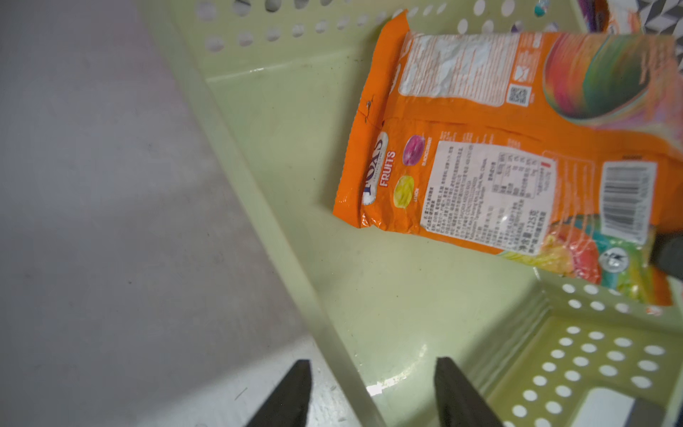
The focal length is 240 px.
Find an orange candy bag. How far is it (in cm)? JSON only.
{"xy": [515, 148], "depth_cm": 12.6}
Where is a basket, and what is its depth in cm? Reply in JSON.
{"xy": [544, 340], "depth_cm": 21.3}
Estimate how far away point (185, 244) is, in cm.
12.5
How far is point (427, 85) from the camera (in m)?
0.146
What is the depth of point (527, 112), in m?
0.130
